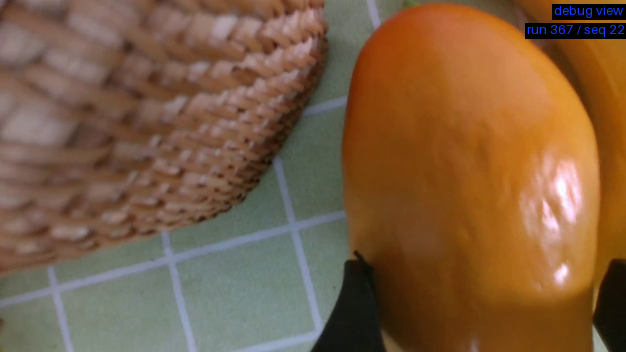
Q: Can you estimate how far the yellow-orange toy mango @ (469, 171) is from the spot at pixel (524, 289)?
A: It's about 1 inch.
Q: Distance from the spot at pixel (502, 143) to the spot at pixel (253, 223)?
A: About 4 inches, straight-line.
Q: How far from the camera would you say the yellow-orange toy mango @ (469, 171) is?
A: 4 inches, roughly.
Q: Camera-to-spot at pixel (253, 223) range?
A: Roughly 6 inches from the viewpoint.
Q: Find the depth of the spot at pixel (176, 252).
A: About 6 inches from the camera.
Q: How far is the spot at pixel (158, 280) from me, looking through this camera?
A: Close to 6 inches.
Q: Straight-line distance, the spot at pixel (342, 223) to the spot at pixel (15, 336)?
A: Around 5 inches.
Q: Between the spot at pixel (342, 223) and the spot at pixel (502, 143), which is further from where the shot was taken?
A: The spot at pixel (342, 223) is farther.
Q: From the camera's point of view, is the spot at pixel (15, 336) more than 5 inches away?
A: Yes.
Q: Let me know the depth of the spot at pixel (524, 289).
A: 4 inches from the camera.
